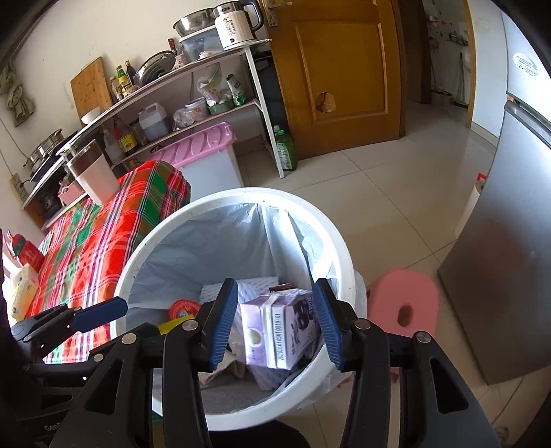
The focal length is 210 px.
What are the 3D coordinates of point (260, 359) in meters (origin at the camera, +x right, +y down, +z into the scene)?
(-0.010, 0.092, 0.133)

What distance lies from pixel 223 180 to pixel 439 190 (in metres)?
1.116

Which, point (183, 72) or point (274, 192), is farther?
point (183, 72)

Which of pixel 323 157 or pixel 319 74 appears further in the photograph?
pixel 323 157

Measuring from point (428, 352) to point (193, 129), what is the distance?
4.415 feet

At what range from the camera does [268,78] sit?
895 mm

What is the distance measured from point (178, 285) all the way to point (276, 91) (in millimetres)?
1066

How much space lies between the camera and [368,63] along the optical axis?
2.652 ft

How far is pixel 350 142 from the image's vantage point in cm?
116.5

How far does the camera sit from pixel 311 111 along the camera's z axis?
39.52 inches

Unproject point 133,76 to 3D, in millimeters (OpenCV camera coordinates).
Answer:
(-835, -927, 789)

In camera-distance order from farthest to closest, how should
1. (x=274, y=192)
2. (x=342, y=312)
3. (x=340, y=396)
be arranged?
(x=340, y=396) → (x=274, y=192) → (x=342, y=312)

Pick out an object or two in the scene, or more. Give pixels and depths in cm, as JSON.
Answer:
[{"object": "purple milk carton", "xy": [279, 331], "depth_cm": 13.2}]

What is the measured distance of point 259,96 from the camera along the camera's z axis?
795 millimetres

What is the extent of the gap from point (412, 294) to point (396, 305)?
0.171 feet

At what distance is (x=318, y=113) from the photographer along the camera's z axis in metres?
1.015

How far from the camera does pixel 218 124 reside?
1093mm

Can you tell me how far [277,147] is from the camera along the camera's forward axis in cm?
100.5
